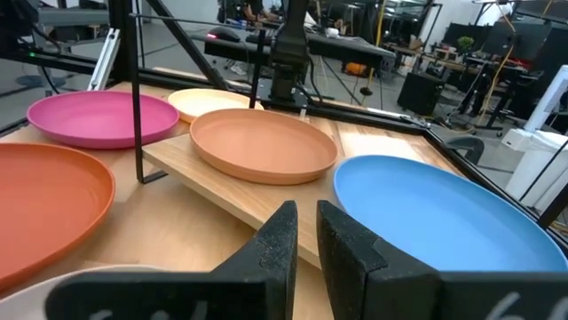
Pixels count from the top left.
Query: Say whether the orange plate @ (259, 145) is less than 40 centimeters from the pincer tips.
Result: yes
Query: In the wrist camera image, what side-to-side and up-down translation aligns the tool tip with the blue plate @ (446, 221) (cm)? Number only. Count right and down as positive.
Result: (17.3, 12.0)
Query: how much further forward from the fingertips to the blue plate @ (446, 221)
(in cm) Number only.
Result: 18.0
